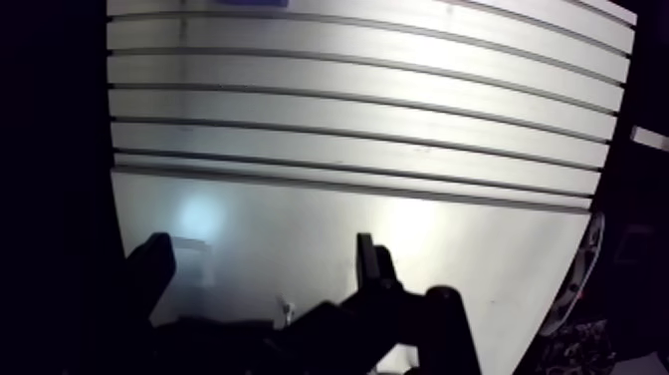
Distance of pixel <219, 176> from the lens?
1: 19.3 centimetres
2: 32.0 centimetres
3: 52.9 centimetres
3: 52.9 centimetres

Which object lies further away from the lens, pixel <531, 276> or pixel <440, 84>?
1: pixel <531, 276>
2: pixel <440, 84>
1: pixel <531, 276>

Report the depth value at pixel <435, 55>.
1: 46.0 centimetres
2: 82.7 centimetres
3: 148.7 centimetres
1: 46.0 centimetres

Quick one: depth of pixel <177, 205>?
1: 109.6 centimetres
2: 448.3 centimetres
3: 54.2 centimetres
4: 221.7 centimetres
3: 54.2 centimetres

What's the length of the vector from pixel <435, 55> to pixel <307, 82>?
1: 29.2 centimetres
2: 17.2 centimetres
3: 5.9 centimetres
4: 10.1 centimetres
2: 17.2 centimetres

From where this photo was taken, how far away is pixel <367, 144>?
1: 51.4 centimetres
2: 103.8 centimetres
1: 51.4 centimetres

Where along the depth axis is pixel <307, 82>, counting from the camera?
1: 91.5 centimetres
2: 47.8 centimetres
2: 47.8 centimetres

